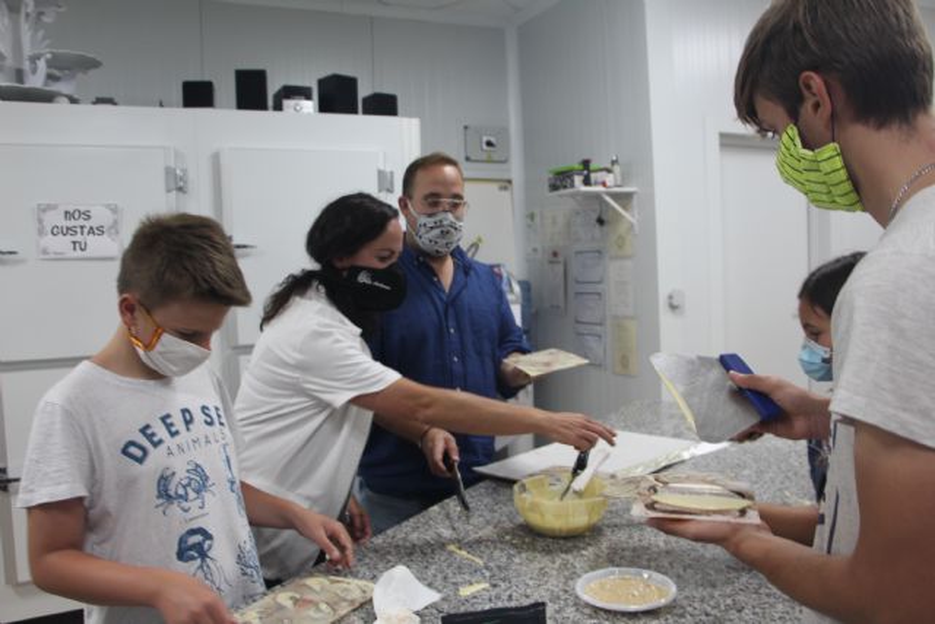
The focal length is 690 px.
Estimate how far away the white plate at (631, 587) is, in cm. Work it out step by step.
Opposite edges: (574, 590), (676, 590)
Actual span ≈ 16.8 cm
Span in the image = 676 - 574 = 102 px
Depth = focal length * actual span / span in the image = 690 * 16.8 / 102 = 113.6 cm
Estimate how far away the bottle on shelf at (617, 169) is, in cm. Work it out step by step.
Opposite edges: (613, 155), (619, 186)
Actual span ≈ 15.7 cm
Span in the image = sqrt((619 - 613)^2 + (186 - 155)^2) = 32 px
Depth = focal length * actual span / span in the image = 690 * 15.7 / 32 = 338.5 cm
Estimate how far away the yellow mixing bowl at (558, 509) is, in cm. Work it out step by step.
Opposite edges: (513, 503), (608, 503)
Actual span ≈ 18.7 cm
Span in the image = 608 - 513 = 95 px
Depth = focal length * actual span / span in the image = 690 * 18.7 / 95 = 135.8 cm
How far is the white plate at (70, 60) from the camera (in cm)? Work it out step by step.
Opposite edges: (29, 58), (102, 62)
Actual span ≈ 28.8 cm
Span in the image = sqrt((102 - 29)^2 + (62 - 58)^2) = 73 px
Depth = focal length * actual span / span in the image = 690 * 28.8 / 73 = 272.2 cm
